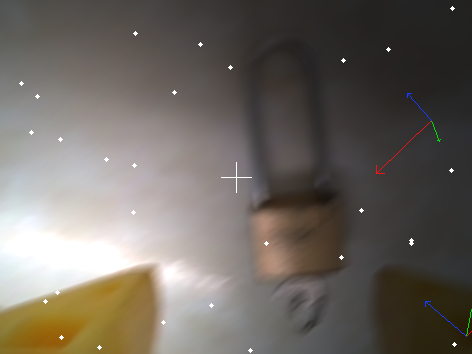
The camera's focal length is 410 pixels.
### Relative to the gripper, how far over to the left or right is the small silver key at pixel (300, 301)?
right by 12 mm

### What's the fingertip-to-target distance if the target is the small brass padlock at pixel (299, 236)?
43 mm

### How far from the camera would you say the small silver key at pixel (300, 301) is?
155 mm

